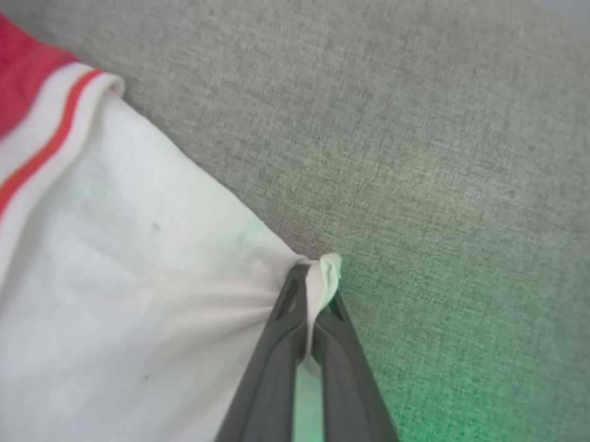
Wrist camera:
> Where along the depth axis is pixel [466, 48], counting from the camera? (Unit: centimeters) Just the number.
9.8
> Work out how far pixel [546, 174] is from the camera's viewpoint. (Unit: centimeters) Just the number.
9.3
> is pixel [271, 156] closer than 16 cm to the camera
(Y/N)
Y.
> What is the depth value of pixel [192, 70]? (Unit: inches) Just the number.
3.9
